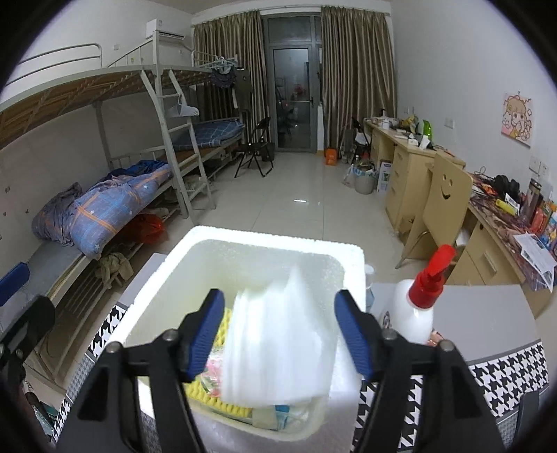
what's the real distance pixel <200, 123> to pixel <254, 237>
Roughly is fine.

Approx. 3.6 metres

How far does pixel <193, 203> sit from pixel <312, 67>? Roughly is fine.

Approx. 2.8 metres

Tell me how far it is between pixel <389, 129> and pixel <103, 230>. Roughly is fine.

Approx. 2.7 metres

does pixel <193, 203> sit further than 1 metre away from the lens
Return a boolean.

True

